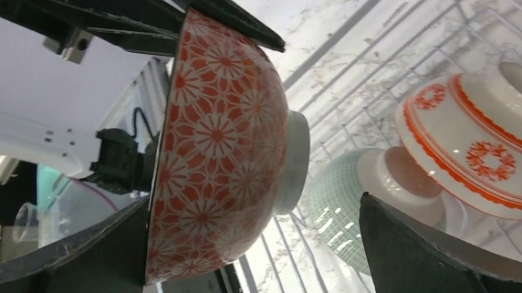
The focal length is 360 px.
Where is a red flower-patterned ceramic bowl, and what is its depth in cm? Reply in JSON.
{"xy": [233, 156], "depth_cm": 11.1}
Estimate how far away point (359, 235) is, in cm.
24.3
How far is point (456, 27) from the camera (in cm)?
35.5
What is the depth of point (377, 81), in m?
0.399
